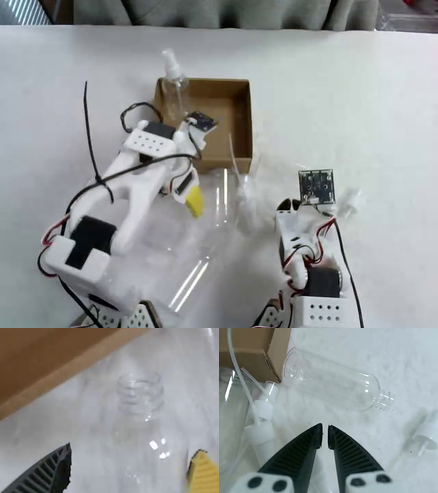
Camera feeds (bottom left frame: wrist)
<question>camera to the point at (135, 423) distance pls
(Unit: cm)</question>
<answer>14.1 centimetres</answer>
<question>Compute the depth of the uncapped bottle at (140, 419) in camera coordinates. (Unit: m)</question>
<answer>0.140 metres</answer>
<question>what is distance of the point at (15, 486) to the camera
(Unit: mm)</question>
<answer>93 millimetres</answer>
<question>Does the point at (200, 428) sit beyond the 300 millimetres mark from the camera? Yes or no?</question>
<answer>No</answer>
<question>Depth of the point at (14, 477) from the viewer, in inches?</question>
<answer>6.0 inches</answer>
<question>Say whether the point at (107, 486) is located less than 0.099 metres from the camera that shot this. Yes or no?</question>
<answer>No</answer>
